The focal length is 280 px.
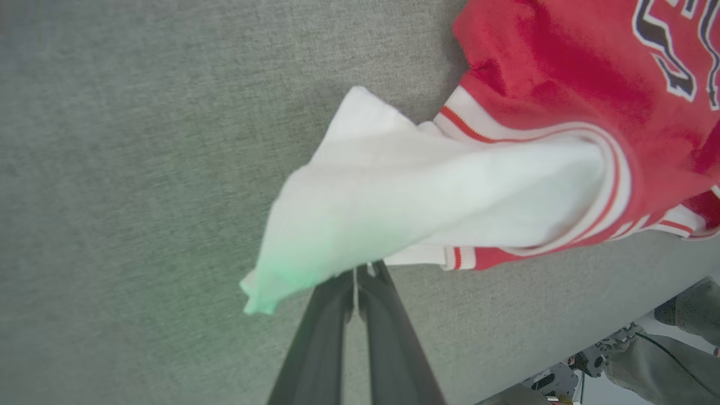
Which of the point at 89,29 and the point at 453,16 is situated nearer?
the point at 89,29

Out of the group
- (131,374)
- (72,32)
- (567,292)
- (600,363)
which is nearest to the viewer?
(72,32)

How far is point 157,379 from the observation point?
113 millimetres

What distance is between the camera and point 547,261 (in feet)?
0.508

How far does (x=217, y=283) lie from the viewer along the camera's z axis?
111 millimetres

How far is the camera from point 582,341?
0.188 m

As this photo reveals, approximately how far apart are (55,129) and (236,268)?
79mm

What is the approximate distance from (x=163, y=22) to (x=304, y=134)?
6.1 cm

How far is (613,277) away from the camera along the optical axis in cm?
17.5

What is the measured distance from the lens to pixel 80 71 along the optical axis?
0.088m

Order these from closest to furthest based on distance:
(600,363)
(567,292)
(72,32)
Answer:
(72,32) → (567,292) → (600,363)

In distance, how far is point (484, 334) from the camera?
0.520ft

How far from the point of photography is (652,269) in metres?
0.186

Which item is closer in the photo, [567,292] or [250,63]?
[250,63]

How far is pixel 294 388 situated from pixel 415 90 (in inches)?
4.25

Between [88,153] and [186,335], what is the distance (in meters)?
0.079

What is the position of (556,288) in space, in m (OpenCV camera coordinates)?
(0.119, 0.057, 0.163)

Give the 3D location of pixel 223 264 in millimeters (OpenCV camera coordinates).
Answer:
(-54, 28, 110)

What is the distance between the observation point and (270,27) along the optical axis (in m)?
0.099

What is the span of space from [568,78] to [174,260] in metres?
0.175

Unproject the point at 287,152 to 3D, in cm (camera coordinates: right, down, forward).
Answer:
(-2.8, -1.6, 10.7)

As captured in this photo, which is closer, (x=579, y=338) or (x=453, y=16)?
(x=453, y=16)
